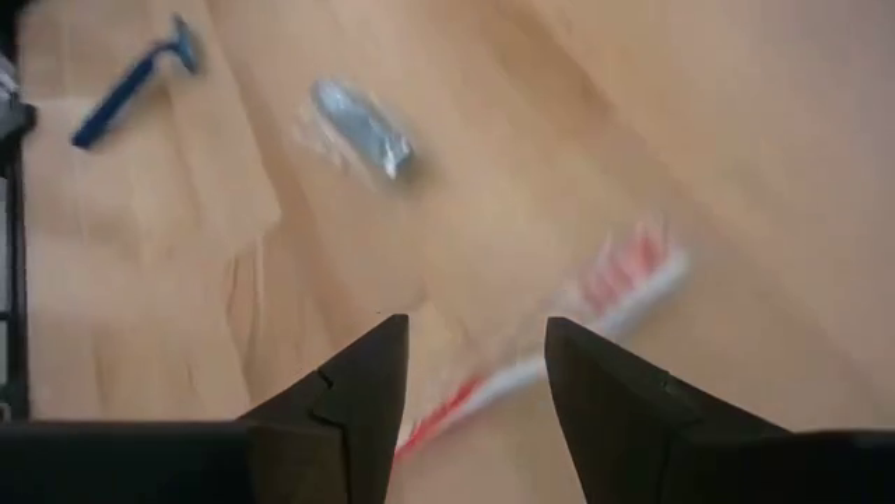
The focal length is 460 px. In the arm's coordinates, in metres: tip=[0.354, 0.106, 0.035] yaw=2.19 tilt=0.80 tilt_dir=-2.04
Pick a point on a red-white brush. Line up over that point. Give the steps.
Red-white brush: at (635, 273)
Spot straight below the gripper: (535, 353)
Gap right in the picture ≈ 0.033 m
Gap up in the picture ≈ 0.023 m
Picture right, in the arm's axes = (cos(yaw), sin(yaw)) = (cos(2.19), sin(2.19)) = (-0.580, 0.814)
Picture up, in the arm's axes = (-sin(yaw), cos(yaw)) = (-0.814, -0.580)
Move = gap right × picture right + gap up × picture up = 0.033 × (-0.580, 0.814) + 0.023 × (-0.814, -0.580) = (-0.038, 0.014) m
Target = tip + move = (0.354, 0.106) + (-0.038, 0.014) = (0.316, 0.120) m
Length of the move = √((-0.038)² + 0.014²) = 0.040 m
Lined up before the move (within 0.02 m)? 0.040 ≥ 0.02, so no
